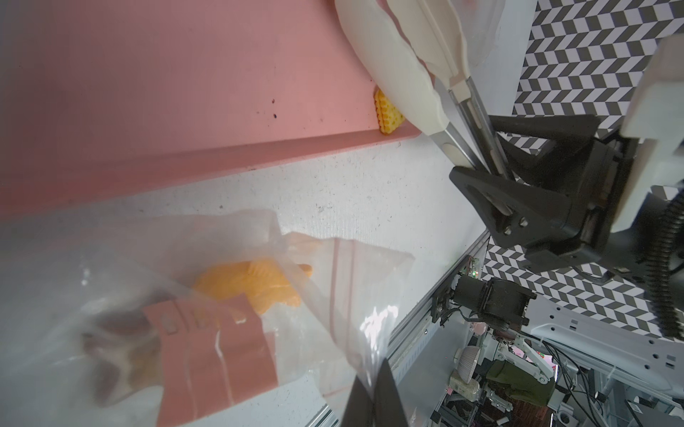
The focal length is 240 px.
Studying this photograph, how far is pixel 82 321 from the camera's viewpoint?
9.7cm

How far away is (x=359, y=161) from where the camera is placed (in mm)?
207

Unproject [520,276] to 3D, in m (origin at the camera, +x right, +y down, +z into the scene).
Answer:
(0.500, 0.138, 0.764)

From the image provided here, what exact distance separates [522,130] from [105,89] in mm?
246

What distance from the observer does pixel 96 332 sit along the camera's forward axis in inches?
3.94

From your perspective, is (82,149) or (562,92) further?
(562,92)

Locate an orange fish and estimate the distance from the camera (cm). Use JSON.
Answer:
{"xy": [255, 284], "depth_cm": 12.4}

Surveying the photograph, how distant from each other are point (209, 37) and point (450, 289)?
531mm

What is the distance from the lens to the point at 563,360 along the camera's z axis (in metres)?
0.40

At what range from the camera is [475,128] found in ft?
0.59

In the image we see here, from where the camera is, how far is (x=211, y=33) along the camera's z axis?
0.11 m

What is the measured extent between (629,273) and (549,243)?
63mm

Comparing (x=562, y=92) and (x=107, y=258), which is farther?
(x=562, y=92)

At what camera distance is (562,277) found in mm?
685

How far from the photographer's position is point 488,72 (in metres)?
0.40

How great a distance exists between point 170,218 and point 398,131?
0.617 feet

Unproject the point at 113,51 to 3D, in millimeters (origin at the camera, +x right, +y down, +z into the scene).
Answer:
(-89, -60, 86)

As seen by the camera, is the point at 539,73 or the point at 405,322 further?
the point at 539,73
